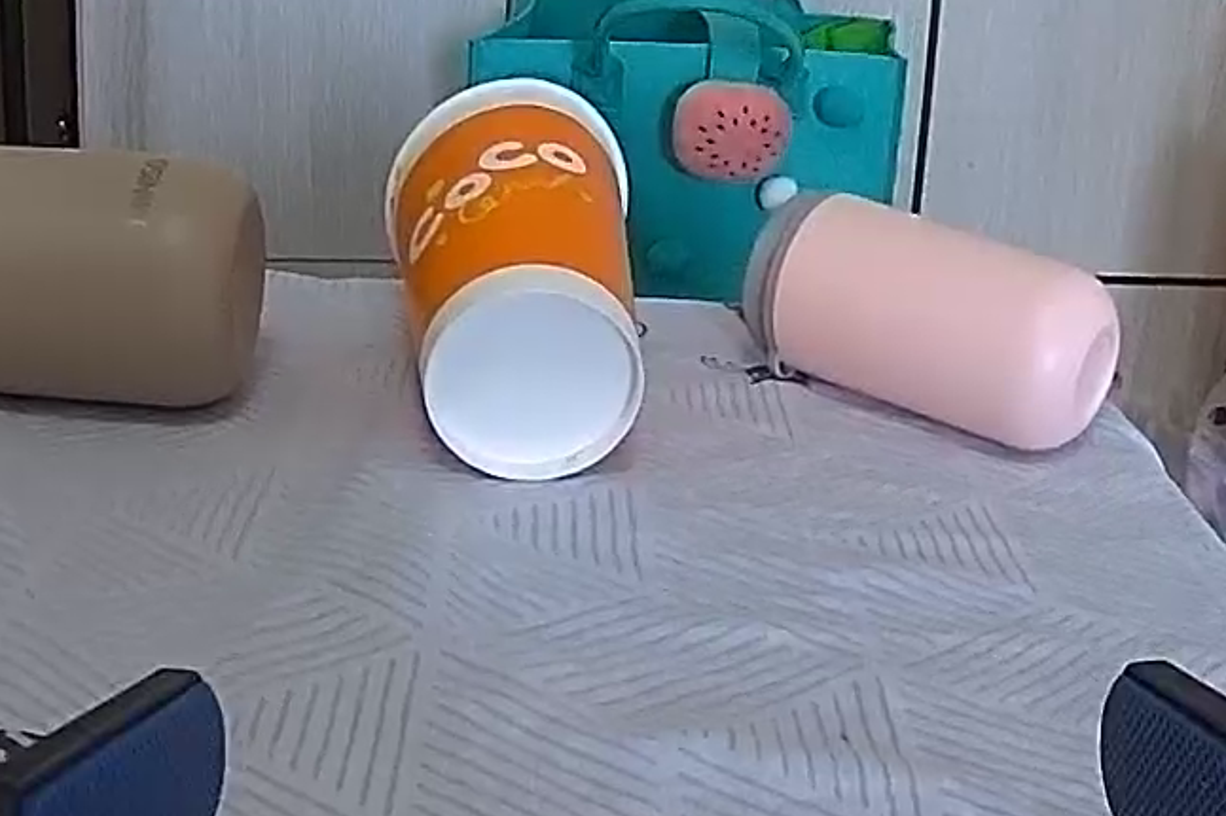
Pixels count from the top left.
If I tell someone standing where the camera is to look right of the tan cup at pixel x=78, y=277 to find the pink cup at pixel x=940, y=324, is that correct advice? -> Yes.
From the camera's angle, does the pink cup at pixel x=940, y=324 head right if it's pushed at the tan cup at pixel x=78, y=277? -> No.
